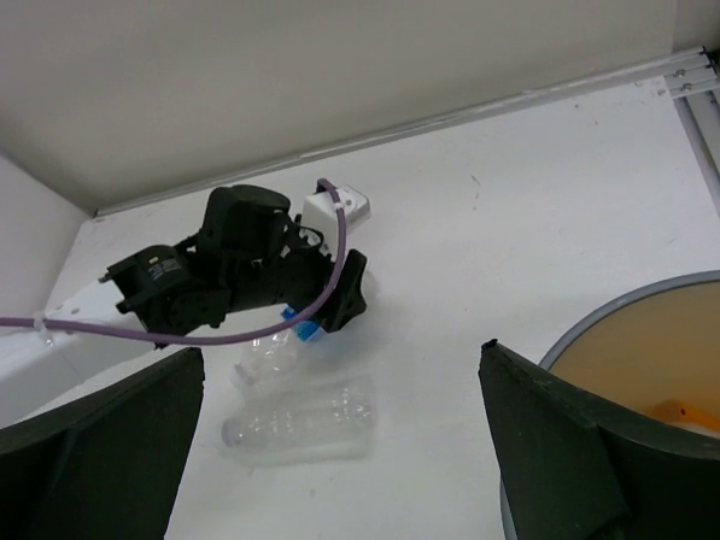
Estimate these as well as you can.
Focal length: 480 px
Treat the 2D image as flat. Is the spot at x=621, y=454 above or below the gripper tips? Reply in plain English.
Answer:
The spot at x=621, y=454 appears below the gripper tips in the 2D image.
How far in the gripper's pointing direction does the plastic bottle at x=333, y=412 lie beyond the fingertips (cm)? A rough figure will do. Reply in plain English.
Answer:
In the pointing direction, the distance still to close between the jaws and the plastic bottle at x=333, y=412 is 18 centimeters.
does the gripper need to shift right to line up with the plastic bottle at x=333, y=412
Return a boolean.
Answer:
false
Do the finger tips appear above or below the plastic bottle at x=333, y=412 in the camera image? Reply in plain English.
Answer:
The finger tips appear above the plastic bottle at x=333, y=412 in the camera image.
